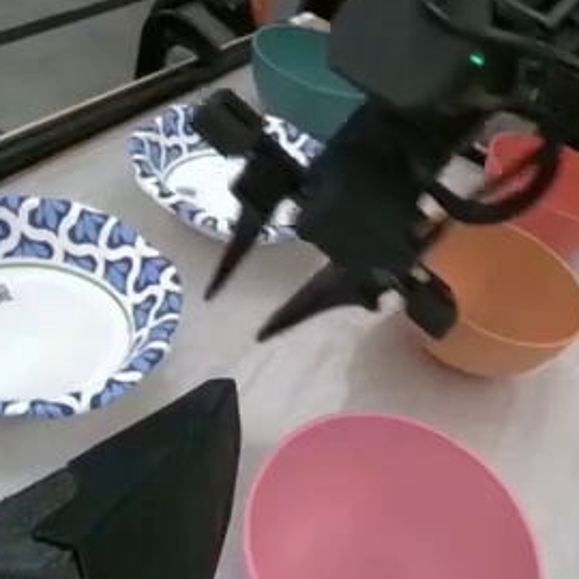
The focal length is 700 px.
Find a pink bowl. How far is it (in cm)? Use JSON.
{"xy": [393, 567], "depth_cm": 36.3}
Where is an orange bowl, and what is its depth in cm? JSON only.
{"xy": [515, 288], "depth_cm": 57.8}
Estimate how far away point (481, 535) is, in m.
0.354
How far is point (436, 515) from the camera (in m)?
0.368
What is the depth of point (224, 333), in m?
0.500
